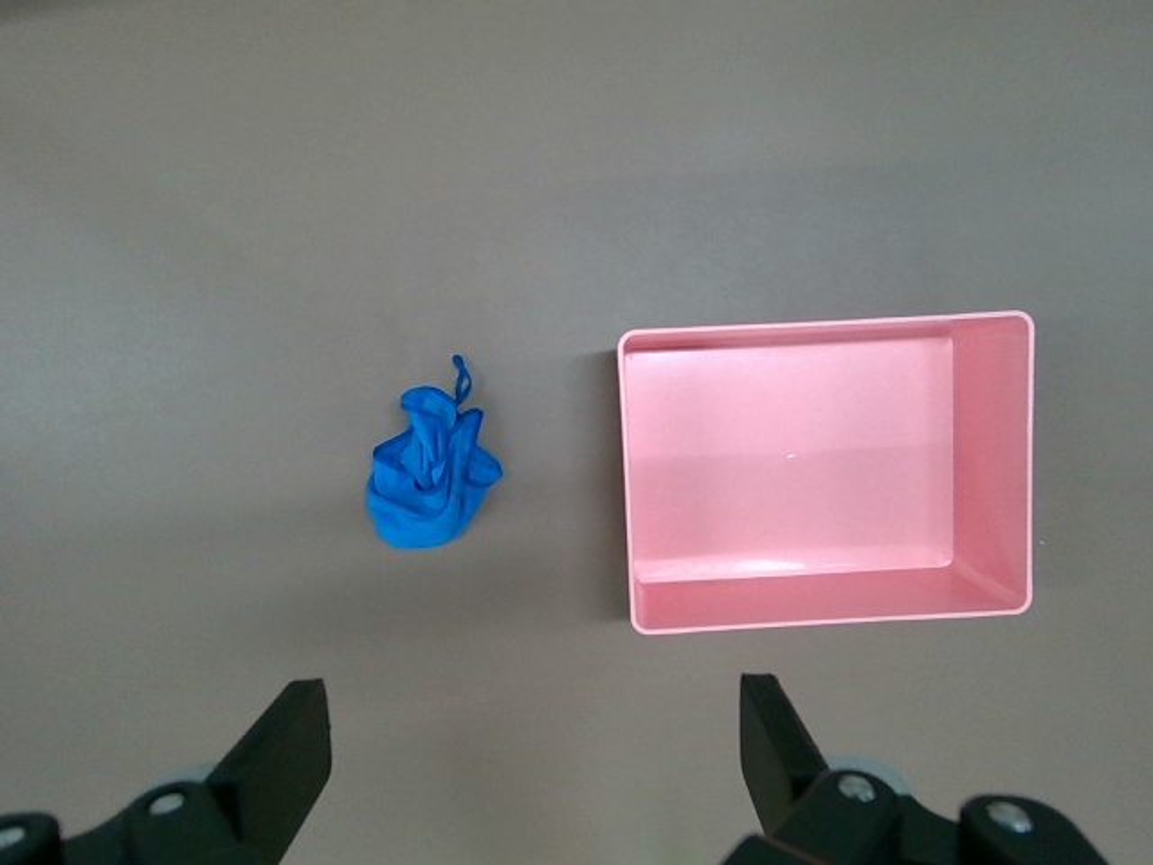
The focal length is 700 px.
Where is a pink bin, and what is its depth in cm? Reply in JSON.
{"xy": [826, 473], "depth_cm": 63.7}
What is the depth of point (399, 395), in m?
0.636
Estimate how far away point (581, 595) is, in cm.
65.2
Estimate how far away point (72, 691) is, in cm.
66.4
